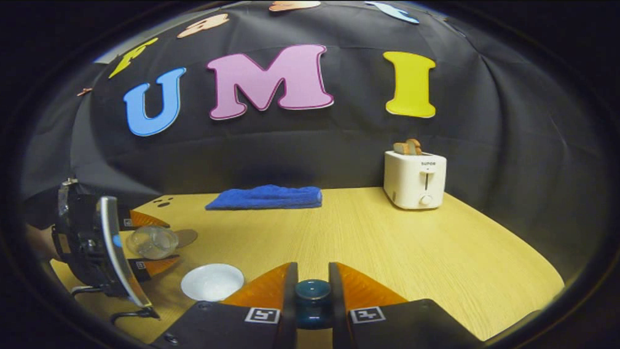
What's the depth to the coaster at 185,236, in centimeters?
~38.5 centimeters
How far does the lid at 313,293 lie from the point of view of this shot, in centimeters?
~9.1 centimeters
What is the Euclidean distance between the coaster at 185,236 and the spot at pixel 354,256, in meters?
~0.391 meters
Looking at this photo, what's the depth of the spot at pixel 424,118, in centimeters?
~55.5 centimeters
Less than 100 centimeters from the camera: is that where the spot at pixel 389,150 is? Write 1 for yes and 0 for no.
1
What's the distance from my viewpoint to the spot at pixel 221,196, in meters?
~0.648 meters
